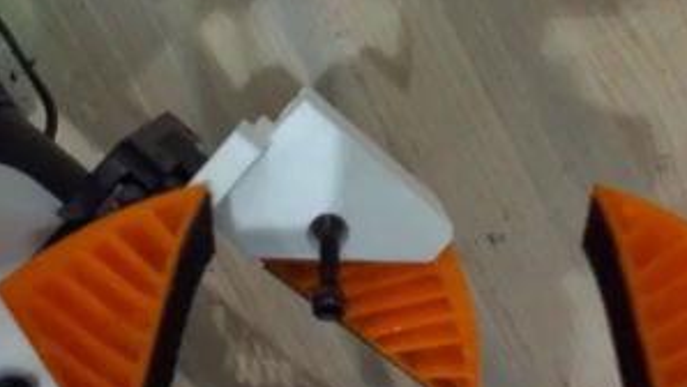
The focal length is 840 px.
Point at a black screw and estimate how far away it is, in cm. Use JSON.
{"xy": [326, 254], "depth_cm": 20.4}
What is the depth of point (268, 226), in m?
0.21
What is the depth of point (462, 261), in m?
0.39
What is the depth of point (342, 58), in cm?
36.8
